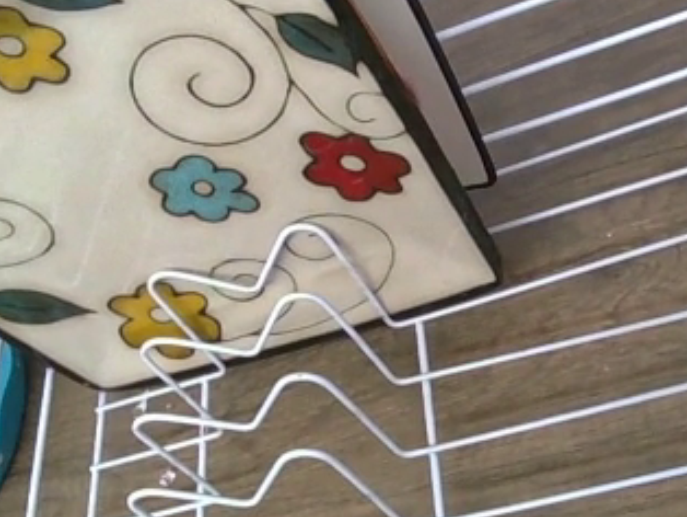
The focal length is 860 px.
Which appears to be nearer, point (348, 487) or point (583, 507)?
point (583, 507)

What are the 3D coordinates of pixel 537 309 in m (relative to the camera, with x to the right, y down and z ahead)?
(0.085, 0.023, 0.368)

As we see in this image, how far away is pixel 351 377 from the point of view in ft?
1.30

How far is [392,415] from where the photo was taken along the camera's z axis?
1.234 ft

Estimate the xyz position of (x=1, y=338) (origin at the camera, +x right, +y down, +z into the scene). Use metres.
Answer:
(-0.144, 0.034, 0.380)

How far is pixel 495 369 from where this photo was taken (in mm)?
364

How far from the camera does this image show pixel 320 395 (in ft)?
1.31

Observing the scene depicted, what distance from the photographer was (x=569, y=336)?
355 millimetres

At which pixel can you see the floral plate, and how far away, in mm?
(123, 121), 293 mm

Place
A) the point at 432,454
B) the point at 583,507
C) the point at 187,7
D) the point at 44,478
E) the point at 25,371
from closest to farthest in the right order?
the point at 187,7 → the point at 583,507 → the point at 432,454 → the point at 44,478 → the point at 25,371

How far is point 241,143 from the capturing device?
0.30 m

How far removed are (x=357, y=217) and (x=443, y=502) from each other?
0.12m

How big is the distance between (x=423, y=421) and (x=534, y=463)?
54 millimetres

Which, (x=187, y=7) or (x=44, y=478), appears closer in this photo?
(x=187, y=7)

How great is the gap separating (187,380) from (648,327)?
0.22m

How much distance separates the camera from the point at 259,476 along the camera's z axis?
0.39 meters

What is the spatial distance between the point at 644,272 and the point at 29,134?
0.24m

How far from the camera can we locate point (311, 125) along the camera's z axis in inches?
11.40
